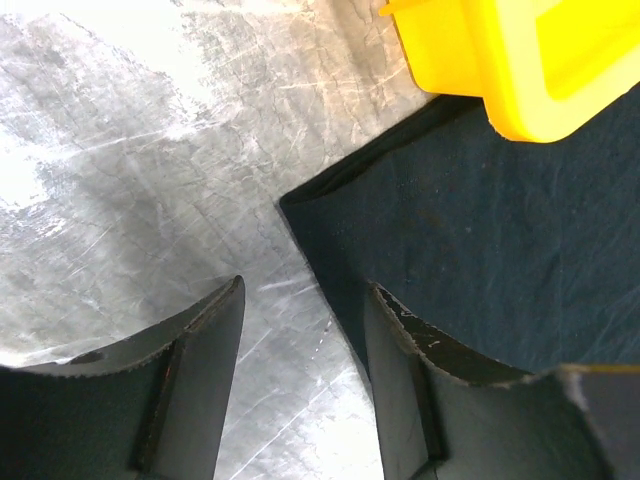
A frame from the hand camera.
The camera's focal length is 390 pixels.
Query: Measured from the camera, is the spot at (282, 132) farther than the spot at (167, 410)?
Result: yep
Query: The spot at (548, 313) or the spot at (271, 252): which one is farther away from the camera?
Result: the spot at (548, 313)
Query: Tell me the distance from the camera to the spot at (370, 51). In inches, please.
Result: roughly 5.8 in
